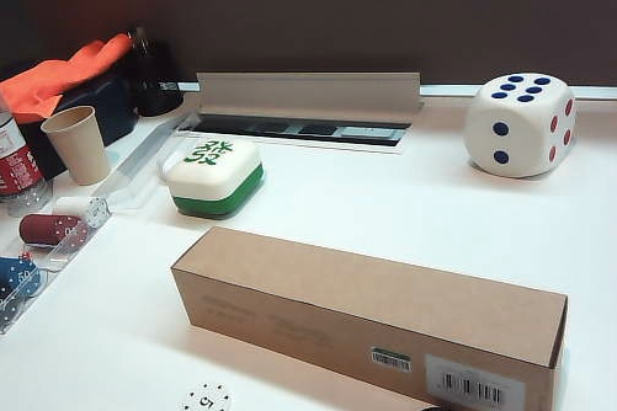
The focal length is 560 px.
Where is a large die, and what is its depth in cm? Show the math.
Location: (521, 116)
Endpoints: (520, 74), (520, 176)
Size in the image = 176 - 74 = 102 px
True size ≈ 10.6 cm
Distance from the camera = focal length × true size / size in the image = 560 × 10.6 / 102 = 58.2 cm
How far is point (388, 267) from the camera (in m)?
0.417
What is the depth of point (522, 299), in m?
0.363
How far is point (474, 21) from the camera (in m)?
0.672
